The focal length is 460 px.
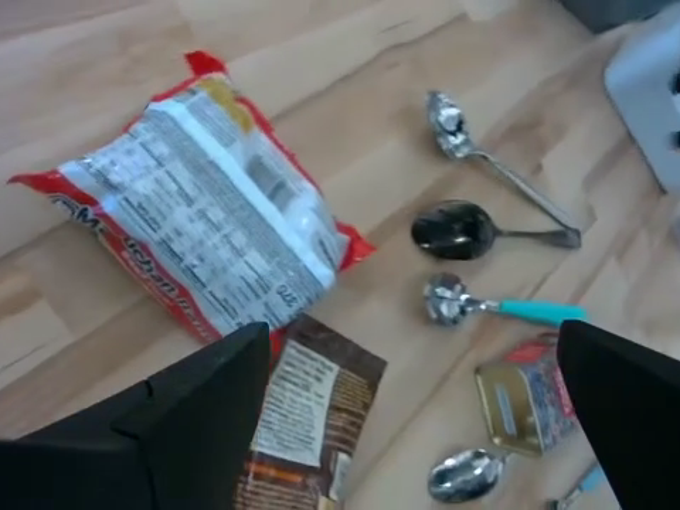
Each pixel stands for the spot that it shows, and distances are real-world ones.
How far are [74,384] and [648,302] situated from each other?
52.5 centimetres

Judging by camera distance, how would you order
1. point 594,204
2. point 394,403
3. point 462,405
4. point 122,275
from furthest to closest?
point 594,204, point 462,405, point 394,403, point 122,275

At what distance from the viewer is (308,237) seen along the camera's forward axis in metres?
0.242

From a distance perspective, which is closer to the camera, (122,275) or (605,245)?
(122,275)

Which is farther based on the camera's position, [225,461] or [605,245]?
[605,245]

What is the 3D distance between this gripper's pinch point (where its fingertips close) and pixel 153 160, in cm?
15.1

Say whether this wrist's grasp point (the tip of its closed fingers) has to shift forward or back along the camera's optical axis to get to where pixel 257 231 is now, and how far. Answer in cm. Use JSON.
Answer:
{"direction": "forward", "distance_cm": 11.6}

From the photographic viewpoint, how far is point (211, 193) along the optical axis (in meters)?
0.216

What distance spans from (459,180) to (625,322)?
254 mm

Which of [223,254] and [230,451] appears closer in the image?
[230,451]

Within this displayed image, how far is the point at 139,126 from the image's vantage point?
0.688 ft

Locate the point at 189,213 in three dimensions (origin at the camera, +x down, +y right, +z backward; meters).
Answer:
(-0.018, -0.066, -0.209)

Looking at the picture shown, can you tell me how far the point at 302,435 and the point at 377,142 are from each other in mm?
196

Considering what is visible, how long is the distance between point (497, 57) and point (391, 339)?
0.882ft

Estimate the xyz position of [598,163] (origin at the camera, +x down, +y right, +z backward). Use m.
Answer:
(-0.095, 0.270, -0.457)

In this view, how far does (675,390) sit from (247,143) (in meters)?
0.212

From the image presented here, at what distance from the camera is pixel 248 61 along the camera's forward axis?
281 mm

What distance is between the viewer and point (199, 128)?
0.724ft

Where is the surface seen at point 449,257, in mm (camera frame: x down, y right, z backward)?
(2, 80, -330)

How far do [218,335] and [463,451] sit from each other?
208mm

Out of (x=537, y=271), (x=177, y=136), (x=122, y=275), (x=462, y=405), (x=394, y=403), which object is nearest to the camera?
(x=177, y=136)

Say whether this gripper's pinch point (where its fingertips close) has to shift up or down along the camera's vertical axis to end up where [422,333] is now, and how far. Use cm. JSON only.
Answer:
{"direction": "down", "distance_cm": 3.5}

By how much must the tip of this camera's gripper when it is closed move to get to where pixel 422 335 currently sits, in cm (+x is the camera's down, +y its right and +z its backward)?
(3.6, 4.0, -21.2)

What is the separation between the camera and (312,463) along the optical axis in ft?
0.817

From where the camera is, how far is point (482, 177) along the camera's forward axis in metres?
0.368

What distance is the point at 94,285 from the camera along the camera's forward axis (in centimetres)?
22.9

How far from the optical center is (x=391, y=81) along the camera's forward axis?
33.3 cm
